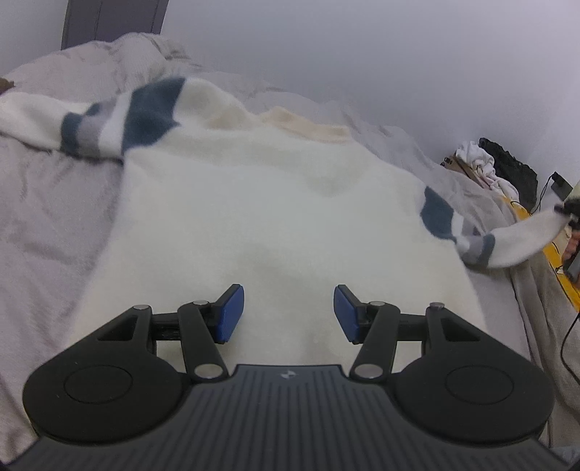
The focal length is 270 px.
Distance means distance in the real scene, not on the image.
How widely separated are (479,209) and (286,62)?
105.5 cm

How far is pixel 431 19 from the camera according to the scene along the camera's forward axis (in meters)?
0.788

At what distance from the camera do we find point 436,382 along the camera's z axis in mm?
50

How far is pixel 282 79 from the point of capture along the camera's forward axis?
1.182m

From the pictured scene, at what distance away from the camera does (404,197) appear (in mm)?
474

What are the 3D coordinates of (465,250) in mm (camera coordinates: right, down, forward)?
(334, 43, 429)

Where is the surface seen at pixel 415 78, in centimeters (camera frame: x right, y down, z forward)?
(58.1, -68.2, 99.3)

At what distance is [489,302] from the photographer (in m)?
0.399

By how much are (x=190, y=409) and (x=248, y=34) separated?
1443 millimetres

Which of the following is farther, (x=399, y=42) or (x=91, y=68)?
(x=399, y=42)

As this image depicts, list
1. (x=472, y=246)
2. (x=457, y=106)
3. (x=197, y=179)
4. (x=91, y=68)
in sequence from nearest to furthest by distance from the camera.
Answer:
1. (x=197, y=179)
2. (x=472, y=246)
3. (x=91, y=68)
4. (x=457, y=106)

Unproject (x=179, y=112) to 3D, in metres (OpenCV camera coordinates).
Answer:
(-0.156, -0.166, 0.338)

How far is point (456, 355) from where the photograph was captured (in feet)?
0.190

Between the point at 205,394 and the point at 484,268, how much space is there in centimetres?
61.4

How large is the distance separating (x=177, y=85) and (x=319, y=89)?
1.002 m

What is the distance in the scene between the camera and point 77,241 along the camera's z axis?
0.220 m

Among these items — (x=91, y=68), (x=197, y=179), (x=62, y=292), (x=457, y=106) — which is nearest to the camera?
(x=62, y=292)

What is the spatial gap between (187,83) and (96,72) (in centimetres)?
47.3

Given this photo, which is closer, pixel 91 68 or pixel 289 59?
pixel 91 68

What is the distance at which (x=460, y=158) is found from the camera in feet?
3.338

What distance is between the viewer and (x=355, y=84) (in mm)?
1105

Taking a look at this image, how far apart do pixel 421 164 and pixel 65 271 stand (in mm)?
817

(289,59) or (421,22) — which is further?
(289,59)
